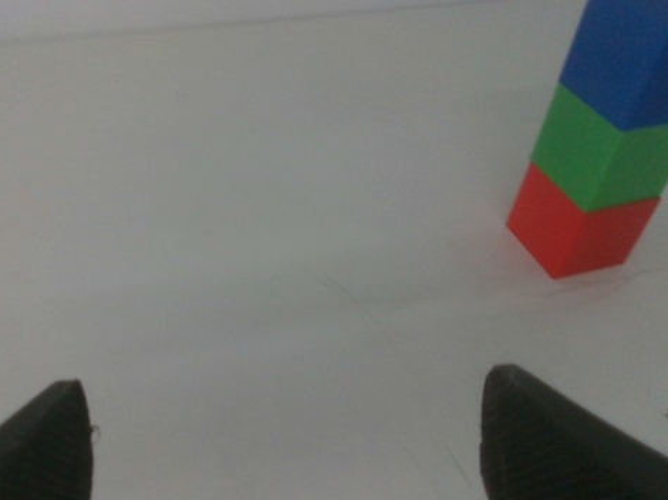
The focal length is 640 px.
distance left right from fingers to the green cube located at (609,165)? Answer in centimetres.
Right: 15.8 centimetres.
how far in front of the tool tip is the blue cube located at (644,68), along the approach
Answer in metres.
0.184 metres.
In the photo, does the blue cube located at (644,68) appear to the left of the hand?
No.
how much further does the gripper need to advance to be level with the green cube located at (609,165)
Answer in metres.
0.200 metres.
